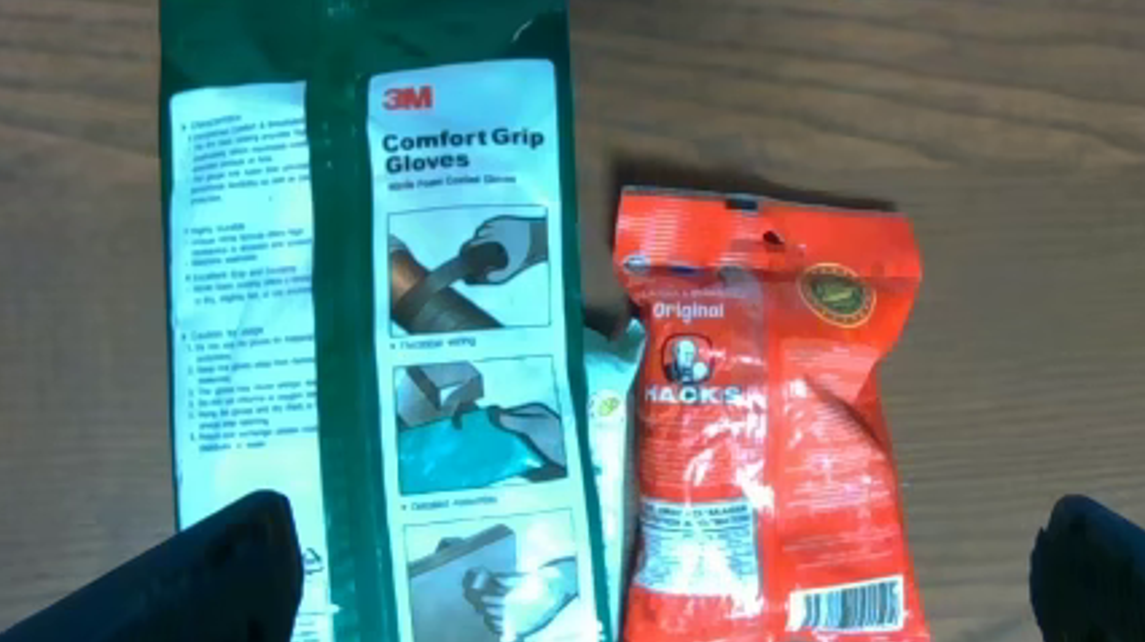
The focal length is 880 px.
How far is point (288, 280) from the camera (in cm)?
27.4
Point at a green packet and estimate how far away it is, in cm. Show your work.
Pixel: (366, 71)
Edge pixels: (173, 360), (580, 325)
Apparent size = √((580 - 173)² + (360 - 325)²) = 409 px
Physical size ≈ 13.1 cm
Depth = focal length × physical size / apparent size = 880 × 13.1 / 409 = 28.2 cm
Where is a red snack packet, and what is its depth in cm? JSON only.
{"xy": [772, 286], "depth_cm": 30.1}
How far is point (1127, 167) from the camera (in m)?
0.371
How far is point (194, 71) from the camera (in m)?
0.290
